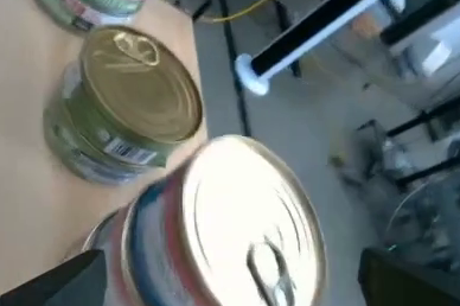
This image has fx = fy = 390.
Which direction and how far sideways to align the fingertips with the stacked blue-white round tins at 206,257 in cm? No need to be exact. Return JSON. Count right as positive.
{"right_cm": -1}
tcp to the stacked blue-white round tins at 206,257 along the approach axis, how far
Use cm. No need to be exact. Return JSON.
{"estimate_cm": 3}
